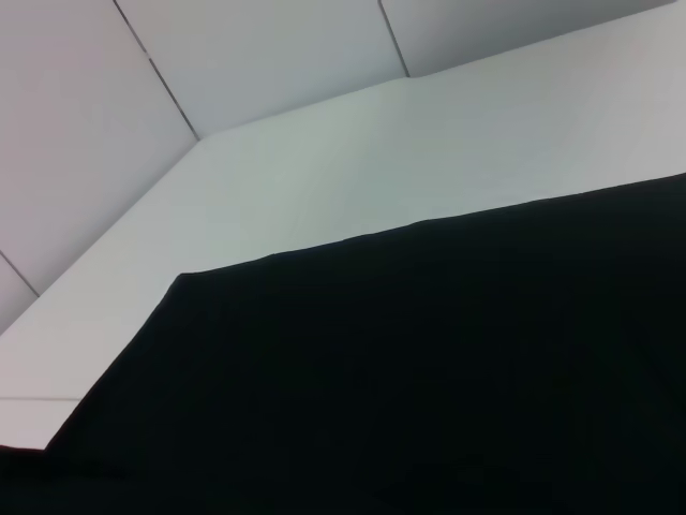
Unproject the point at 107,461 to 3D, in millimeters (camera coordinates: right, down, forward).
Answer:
(-179, 149, 484)

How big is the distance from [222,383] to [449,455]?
0.216 meters

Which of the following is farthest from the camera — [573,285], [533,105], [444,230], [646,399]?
[533,105]

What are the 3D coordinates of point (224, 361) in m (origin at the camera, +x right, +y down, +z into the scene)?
(-0.102, 0.082, 0.529)

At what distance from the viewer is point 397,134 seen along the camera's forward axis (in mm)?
763

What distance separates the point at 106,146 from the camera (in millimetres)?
950

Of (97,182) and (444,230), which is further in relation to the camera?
(97,182)

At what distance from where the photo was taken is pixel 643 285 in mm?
400

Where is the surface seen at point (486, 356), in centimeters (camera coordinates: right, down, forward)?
(8.5, 6.1, 40.7)

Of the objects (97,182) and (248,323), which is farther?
(97,182)

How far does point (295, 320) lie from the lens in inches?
21.02

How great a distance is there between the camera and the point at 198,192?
0.902 metres

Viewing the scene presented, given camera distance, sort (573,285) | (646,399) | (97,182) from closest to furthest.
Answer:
(646,399) < (573,285) < (97,182)

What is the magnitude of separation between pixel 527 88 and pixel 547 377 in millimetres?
429

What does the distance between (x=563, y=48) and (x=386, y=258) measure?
38.4 centimetres

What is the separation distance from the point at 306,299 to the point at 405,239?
0.330ft

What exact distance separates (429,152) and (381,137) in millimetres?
105

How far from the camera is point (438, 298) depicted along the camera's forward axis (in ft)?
1.558

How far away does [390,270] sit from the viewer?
531 millimetres

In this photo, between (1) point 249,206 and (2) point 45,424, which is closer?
(2) point 45,424

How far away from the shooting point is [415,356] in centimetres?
43.5

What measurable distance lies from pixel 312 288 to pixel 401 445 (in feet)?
0.706

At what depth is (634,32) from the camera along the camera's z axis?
0.711 m
